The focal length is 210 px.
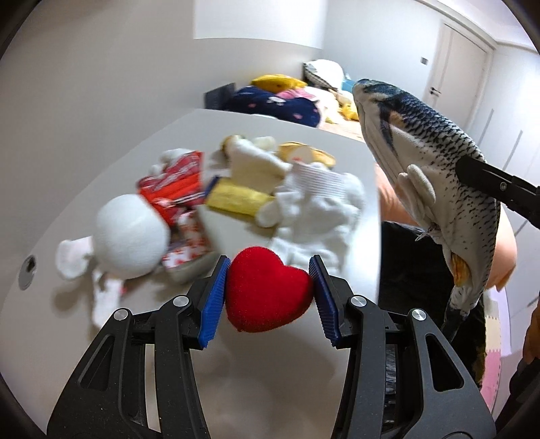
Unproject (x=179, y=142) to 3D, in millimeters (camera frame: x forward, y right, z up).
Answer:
(388, -192, 152)

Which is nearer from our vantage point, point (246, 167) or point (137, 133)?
point (246, 167)

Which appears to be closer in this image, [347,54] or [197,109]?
[197,109]

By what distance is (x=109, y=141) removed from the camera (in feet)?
1.003

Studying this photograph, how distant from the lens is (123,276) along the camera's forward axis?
0.158 meters

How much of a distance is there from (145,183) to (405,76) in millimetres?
3205

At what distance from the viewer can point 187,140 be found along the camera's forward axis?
1.298 ft

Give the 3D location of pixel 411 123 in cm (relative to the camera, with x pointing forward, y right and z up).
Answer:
(10.9, 9.6, 6.3)

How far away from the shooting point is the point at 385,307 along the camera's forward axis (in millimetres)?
447

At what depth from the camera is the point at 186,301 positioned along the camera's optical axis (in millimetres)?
73

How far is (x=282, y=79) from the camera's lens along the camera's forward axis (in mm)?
716

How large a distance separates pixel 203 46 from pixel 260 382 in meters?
0.704

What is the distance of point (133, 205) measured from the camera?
6.64 inches

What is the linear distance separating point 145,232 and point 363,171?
362 mm

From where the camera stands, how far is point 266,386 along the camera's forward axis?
0.437 ft

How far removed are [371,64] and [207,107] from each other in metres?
2.691

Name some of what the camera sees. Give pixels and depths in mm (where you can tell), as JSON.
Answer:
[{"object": "grey table", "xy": [62, 343]}, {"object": "yellow soft toy", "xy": [236, 201], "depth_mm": 255}, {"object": "plush fish", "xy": [425, 169], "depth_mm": 101}, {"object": "white plush doll", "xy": [130, 236], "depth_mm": 154}, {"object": "red plush heart", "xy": [267, 294], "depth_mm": 97}, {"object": "red-and-white patterned box", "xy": [189, 243], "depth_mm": 198}]

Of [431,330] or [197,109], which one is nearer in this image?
[431,330]
